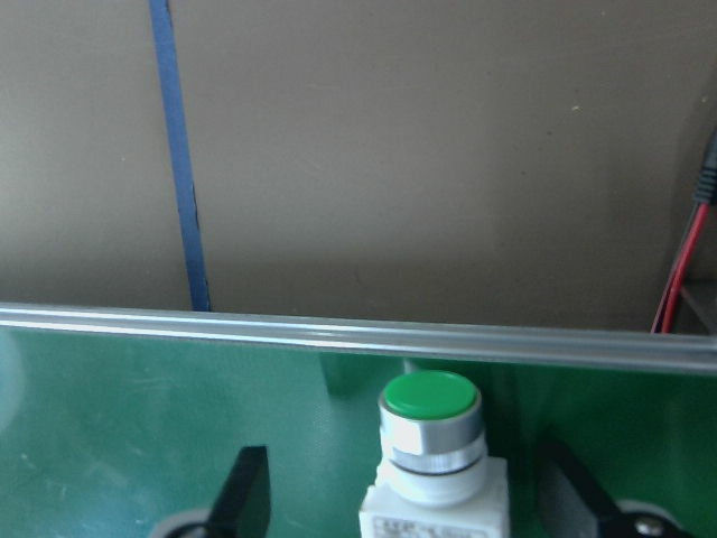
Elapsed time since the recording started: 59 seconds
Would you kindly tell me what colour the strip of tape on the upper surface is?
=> The strip of tape is blue.
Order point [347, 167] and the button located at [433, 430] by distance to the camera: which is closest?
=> The button located at [433, 430].
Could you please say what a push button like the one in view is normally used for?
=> Pressing to operate a device
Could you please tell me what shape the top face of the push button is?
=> The top face of the push button is round.
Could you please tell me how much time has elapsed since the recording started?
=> 59 seconds have elapsed since the recording started.
